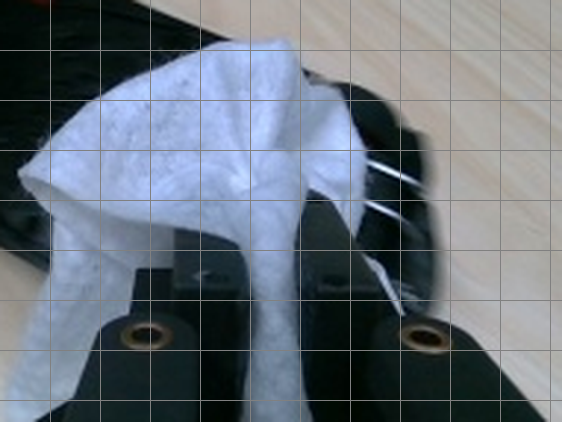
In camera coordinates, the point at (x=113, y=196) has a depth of 3.3 inches.
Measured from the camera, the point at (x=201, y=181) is 3.4 inches away.
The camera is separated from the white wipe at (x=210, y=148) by 3.4 inches.
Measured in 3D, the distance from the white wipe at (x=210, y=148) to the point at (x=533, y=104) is 5.8 inches.
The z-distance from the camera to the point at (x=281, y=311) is 3.2 inches.
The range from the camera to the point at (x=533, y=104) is 8.1 inches.
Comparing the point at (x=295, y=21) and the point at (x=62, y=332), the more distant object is the point at (x=295, y=21).
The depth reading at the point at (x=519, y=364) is 6.2 inches.
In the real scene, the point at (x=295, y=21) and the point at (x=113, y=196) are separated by 5.7 inches, point to point.
